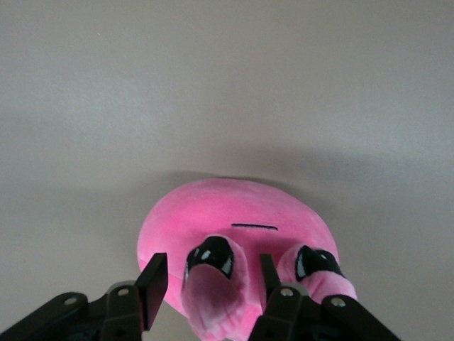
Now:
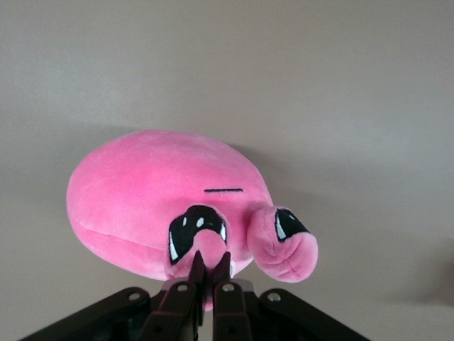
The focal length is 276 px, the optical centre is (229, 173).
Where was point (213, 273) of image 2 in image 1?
on the gripper
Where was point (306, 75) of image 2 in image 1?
[369, 82]
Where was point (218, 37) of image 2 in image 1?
[263, 44]
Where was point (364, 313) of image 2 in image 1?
out of view
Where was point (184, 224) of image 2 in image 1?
moved
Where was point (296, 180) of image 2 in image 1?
[361, 206]
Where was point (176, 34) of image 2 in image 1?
[215, 44]
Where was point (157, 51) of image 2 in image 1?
[194, 65]
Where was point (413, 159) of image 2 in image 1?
out of view
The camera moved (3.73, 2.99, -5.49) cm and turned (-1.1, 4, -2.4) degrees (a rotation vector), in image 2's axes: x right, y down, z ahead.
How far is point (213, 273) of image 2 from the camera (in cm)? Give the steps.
In image 1: it moves with the camera, so can't triangulate
Depth by eye ~ 13.6 cm
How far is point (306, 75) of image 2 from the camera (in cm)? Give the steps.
In image 1: (369, 82)
Lens distortion: small
With the camera's turn undone = (369, 82) rotated by (1.1, -4, 2.4) degrees = (350, 85)
Parallax in x = 350 - 306 = 44 px
Pixels from centre = 350 - 229 = 121 px
Depth = (focal length * move right - pixels from centre * move ahead) / parallax = (276 * 3.73 - 121 * (-5.49)) / 44 = (1029.48 - (-664.29)) / 44 = 1693.77 / 44 = 38.5 cm
